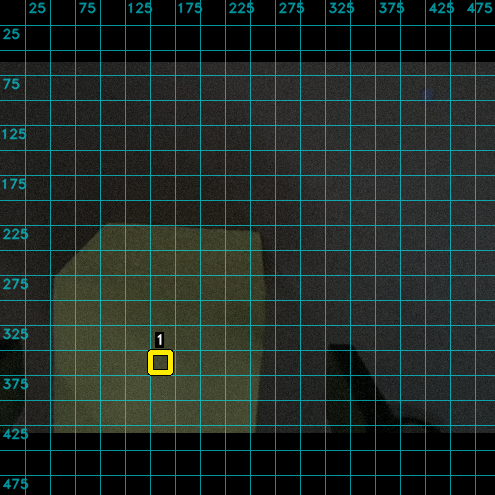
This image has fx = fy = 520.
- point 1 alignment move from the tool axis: left by 0.3 cm, up by 1.1 cm
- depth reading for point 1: 14.4 cm
